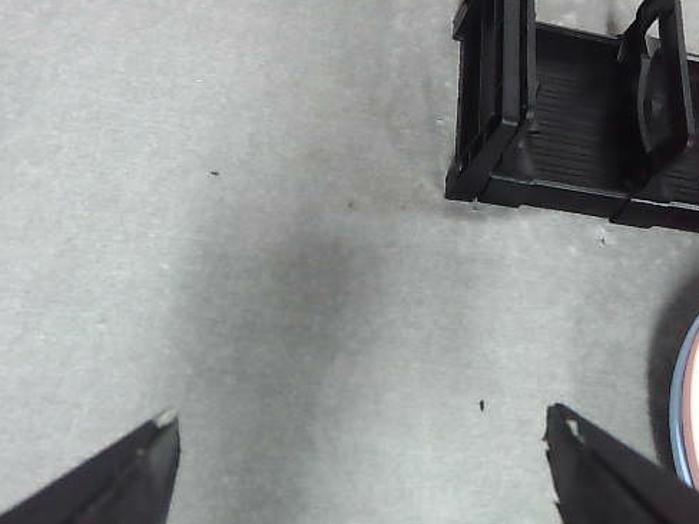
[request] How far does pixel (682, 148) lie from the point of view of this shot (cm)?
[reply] 31.1 centimeters, roughly.
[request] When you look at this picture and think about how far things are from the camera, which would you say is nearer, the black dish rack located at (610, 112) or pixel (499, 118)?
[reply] That's pixel (499, 118).
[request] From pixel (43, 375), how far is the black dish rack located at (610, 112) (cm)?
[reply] About 34.3 centimeters.
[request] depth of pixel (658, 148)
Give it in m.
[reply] Close to 0.336 meters.
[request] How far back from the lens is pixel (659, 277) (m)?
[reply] 0.370 meters, roughly.
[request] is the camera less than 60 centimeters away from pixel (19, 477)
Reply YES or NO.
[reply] YES.
